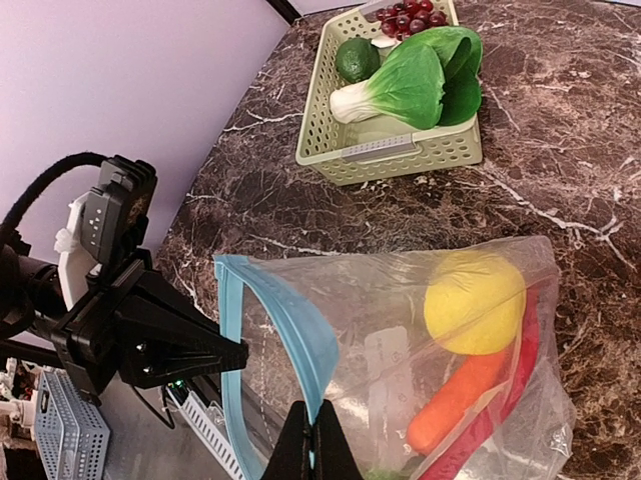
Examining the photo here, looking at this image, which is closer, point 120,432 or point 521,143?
point 521,143

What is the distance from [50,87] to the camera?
0.470m

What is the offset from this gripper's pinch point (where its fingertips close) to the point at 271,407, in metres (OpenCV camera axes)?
(-0.048, 0.149, 0.284)

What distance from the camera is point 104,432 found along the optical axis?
0.574 meters

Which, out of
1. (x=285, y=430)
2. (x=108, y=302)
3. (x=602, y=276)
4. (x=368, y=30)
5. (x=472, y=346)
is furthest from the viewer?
(x=368, y=30)

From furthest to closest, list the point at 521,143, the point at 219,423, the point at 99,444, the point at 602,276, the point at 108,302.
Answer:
the point at 99,444 > the point at 219,423 > the point at 521,143 > the point at 602,276 > the point at 108,302

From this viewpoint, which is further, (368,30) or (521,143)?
(368,30)

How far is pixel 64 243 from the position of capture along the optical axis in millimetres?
146

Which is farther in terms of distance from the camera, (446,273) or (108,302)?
(446,273)

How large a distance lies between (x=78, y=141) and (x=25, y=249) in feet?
1.414

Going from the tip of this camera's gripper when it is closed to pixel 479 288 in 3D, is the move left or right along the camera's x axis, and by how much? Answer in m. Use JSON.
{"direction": "right", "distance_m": 0.110}

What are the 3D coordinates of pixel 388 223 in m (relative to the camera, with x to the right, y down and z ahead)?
(0.089, -0.020, 0.390)

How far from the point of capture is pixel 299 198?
1.603 ft

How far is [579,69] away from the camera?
0.293 meters

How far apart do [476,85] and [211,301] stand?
46.9 cm

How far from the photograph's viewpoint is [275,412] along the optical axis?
0.374 m

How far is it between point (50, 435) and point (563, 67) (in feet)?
4.344

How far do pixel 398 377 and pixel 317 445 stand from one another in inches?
7.12

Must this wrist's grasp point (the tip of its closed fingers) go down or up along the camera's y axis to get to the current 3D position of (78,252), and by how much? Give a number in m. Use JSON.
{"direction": "up", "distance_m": 0.045}

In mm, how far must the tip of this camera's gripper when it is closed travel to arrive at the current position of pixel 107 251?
126

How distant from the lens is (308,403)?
81 millimetres

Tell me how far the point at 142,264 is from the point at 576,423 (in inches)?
14.55

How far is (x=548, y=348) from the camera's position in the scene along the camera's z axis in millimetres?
233

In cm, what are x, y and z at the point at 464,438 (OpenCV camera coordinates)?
(10.6, 13.8, 19.5)

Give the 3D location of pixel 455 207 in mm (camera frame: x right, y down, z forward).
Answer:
(155, -36, 346)

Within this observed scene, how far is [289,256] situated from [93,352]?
12.87 inches

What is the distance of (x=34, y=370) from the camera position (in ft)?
2.808
